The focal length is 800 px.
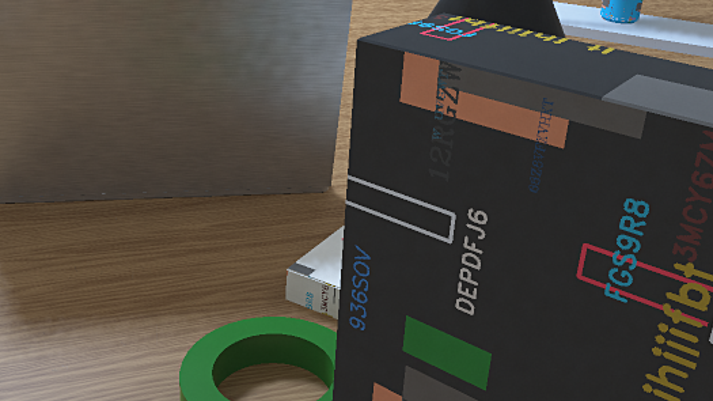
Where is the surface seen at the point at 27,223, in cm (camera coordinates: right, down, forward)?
(-28.7, 2.0, 69.4)

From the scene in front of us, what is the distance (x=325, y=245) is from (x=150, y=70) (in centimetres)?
21.1

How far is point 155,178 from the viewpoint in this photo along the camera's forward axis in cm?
73.8

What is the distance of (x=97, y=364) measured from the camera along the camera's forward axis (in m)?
0.532

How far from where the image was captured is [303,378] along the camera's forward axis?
53.4cm

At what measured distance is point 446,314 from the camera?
280 millimetres

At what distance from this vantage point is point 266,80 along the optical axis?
27.37 inches

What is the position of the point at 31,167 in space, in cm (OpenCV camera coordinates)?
(-28.9, -2.9, 70.4)

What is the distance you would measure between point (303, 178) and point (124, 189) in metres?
0.168

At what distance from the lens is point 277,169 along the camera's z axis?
75.8 cm

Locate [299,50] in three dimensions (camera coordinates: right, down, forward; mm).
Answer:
(-49, -129, 683)

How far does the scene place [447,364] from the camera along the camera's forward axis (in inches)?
11.31

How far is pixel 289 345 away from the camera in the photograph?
0.539m

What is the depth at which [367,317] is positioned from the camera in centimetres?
30.3

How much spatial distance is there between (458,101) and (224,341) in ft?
1.061
